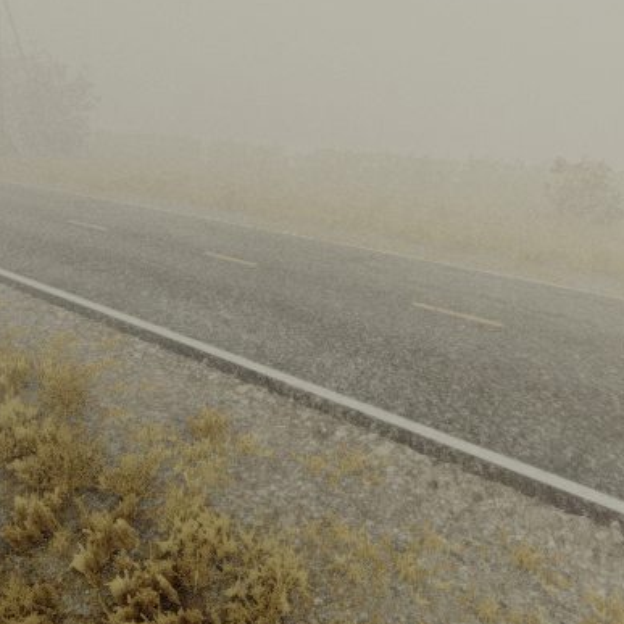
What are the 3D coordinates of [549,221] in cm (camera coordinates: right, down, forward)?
(749, -298, 1771)

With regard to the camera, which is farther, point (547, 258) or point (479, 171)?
point (479, 171)

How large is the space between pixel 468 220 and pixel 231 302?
11.5 m

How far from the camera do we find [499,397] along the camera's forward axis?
272 inches

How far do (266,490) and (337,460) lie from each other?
0.88m

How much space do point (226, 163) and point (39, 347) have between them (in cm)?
2550

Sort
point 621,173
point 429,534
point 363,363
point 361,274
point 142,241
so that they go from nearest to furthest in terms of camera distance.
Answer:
point 429,534, point 363,363, point 361,274, point 142,241, point 621,173

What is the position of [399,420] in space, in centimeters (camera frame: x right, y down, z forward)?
(97, 124, 631)

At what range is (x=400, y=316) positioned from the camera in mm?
9071

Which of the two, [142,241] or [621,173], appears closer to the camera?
[142,241]

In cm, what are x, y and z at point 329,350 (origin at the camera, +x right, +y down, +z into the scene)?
(21, 54, 772)

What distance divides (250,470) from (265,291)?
4.81 m

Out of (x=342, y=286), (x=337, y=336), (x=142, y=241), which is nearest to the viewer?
(x=337, y=336)

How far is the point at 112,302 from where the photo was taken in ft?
29.0

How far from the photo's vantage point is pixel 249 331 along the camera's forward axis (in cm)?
812

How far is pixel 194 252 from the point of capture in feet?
38.8

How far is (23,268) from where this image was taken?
399 inches

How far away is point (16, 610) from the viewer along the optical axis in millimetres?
3438

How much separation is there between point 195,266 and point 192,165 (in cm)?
1981

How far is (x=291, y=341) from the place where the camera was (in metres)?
7.92

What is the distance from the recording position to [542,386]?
7250mm

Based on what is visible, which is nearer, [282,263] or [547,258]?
[282,263]
